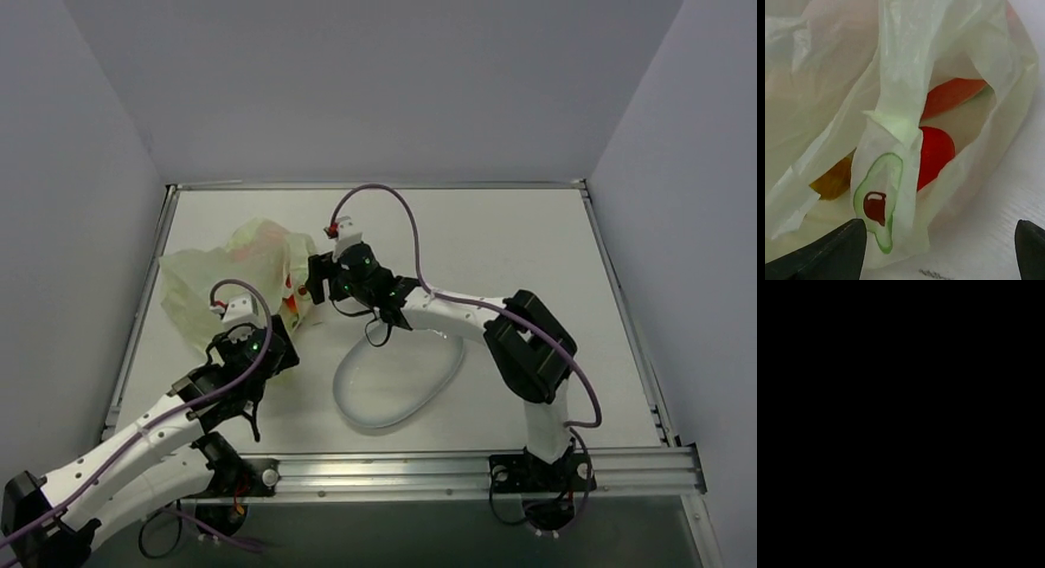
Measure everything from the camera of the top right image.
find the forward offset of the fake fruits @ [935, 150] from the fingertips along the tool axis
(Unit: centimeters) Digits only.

8.4

